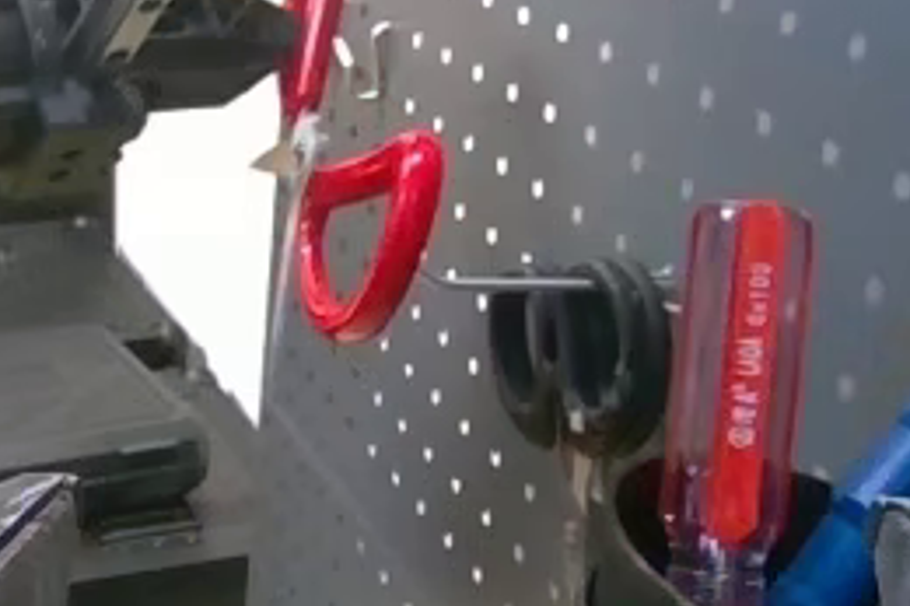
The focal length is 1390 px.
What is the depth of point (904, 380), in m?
0.307
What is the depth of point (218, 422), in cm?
120.3
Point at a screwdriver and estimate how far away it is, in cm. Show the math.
Pixel: (740, 362)
Edge pixels: (671, 409), (796, 422)
Span in pixels = √((796 − 671)² + (422 − 409)²) = 126 px
True span ≈ 2.3 cm
Distance = focal length × true span ÷ span in pixels = 1390 × 2.3 ÷ 126 = 25.4 cm
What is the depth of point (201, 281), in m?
1.294
